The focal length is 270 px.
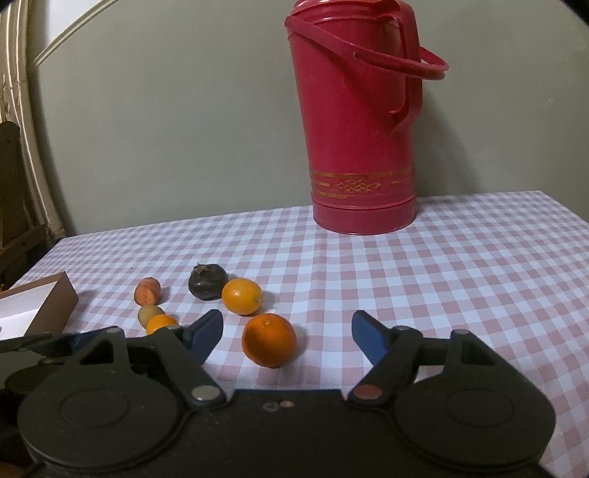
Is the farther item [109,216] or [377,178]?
[109,216]

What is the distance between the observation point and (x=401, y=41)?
0.20 metres

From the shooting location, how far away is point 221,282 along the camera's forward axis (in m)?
0.26

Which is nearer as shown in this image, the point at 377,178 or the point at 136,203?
the point at 377,178

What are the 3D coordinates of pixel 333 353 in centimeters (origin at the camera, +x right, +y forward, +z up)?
(3.3, 18.6, -7.6)

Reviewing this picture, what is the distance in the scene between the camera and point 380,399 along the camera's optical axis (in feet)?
0.18

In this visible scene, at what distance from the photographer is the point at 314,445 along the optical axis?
0.136 ft

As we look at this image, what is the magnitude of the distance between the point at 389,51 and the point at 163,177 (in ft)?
1.50

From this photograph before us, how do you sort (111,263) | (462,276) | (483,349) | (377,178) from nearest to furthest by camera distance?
(483,349) → (462,276) → (377,178) → (111,263)

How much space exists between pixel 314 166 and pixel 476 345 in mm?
309

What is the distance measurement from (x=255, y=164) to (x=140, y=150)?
0.25 metres

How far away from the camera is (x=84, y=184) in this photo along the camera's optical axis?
1.777ft

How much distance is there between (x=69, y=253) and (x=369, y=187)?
60.1 centimetres

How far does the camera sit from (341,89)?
0.848 feet

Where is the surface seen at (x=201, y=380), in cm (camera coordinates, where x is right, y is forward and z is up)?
(-2.2, 6.2, -3.4)

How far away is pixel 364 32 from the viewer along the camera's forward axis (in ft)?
0.72

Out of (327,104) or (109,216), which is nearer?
(327,104)

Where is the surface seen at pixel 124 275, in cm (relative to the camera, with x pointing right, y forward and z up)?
(-23.1, 34.0, -3.9)

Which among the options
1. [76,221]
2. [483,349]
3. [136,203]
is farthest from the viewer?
[76,221]

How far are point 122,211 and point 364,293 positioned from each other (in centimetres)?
57.2

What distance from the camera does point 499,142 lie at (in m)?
0.36

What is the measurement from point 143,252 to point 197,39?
383 millimetres

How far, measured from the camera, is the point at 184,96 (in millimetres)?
417
